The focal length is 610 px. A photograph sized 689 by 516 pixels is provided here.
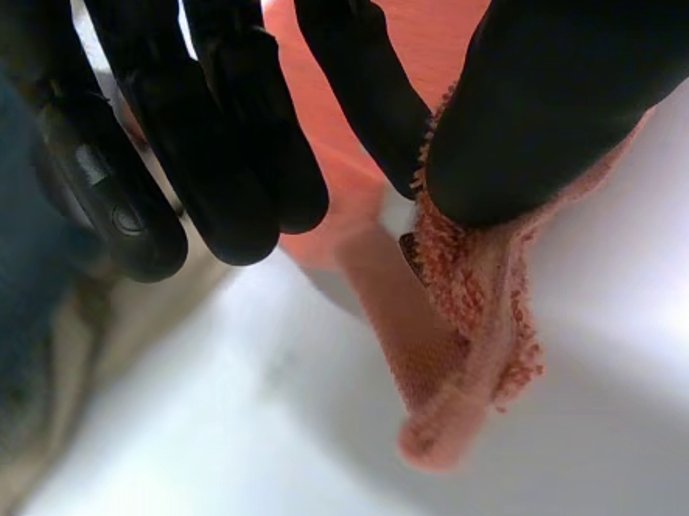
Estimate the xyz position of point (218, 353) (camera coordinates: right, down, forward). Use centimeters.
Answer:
(-6.2, 4.7, 29.4)

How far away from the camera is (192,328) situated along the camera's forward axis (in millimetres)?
307

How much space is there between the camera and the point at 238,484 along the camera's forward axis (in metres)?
0.27

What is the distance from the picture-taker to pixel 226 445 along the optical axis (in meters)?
0.28

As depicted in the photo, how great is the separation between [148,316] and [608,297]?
217mm

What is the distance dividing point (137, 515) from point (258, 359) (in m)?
0.09

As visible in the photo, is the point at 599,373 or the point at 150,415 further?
the point at 150,415

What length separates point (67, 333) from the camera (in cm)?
29.8

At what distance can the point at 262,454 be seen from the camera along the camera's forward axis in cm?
26.9

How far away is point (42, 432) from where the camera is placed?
0.981ft

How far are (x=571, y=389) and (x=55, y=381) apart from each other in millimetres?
240

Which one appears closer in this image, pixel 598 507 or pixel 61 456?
pixel 598 507

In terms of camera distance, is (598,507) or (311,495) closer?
(598,507)

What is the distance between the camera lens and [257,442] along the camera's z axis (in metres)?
0.27

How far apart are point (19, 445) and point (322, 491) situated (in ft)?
0.52

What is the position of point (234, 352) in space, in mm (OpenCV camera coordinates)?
(-53, 45, 291)

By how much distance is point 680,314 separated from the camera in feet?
0.77

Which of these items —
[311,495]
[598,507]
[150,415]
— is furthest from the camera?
[150,415]

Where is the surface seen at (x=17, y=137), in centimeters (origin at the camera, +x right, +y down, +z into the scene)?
(-13.7, -5.1, 24.9)

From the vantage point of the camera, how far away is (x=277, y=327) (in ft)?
0.95

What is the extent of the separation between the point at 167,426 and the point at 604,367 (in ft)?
0.65

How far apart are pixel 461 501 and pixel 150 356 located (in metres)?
0.17

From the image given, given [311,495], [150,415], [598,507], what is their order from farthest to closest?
1. [150,415]
2. [311,495]
3. [598,507]
